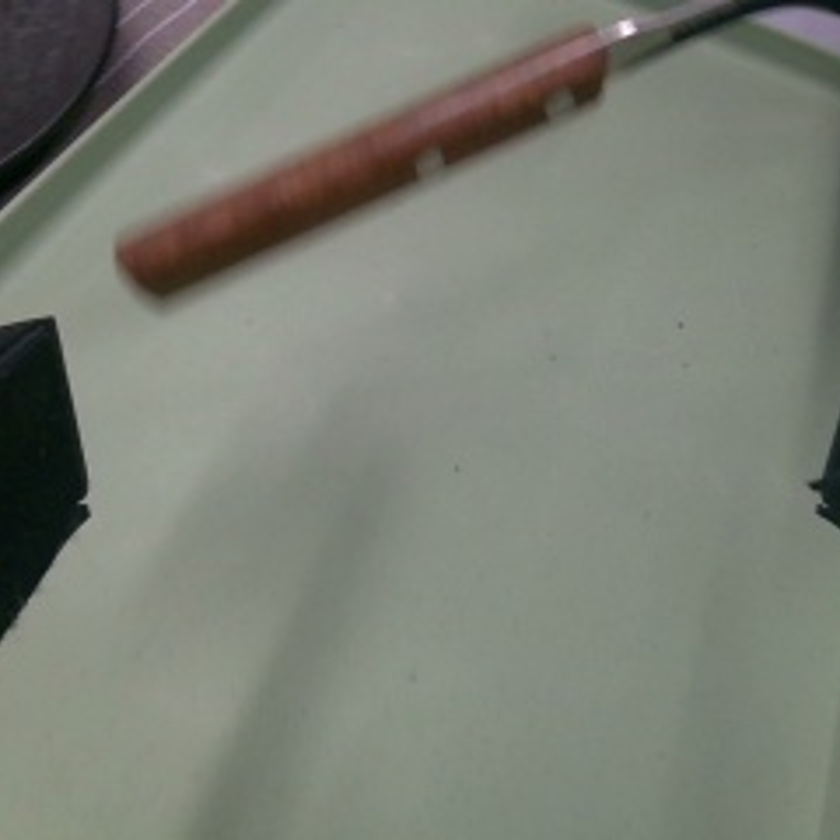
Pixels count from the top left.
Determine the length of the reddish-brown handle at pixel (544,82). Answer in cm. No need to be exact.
10
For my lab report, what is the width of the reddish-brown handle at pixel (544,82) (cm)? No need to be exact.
1
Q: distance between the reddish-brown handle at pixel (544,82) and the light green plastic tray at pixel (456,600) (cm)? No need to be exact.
12
